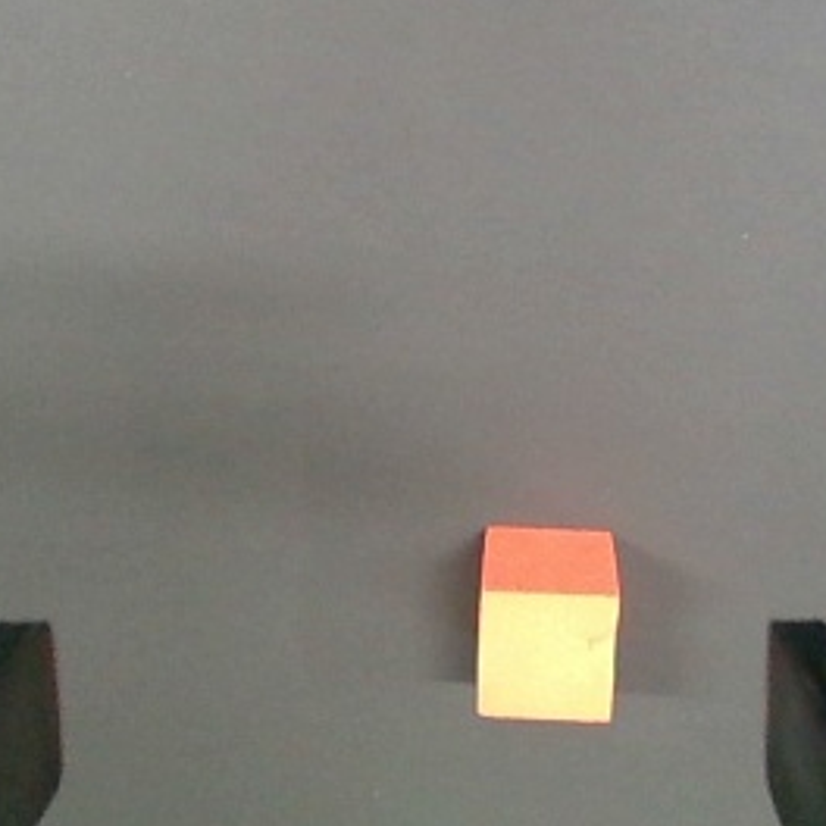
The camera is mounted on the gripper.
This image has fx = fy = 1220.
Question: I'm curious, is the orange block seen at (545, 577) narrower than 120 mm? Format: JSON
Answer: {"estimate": true}

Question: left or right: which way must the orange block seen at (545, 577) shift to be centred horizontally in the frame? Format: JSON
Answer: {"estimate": "left"}

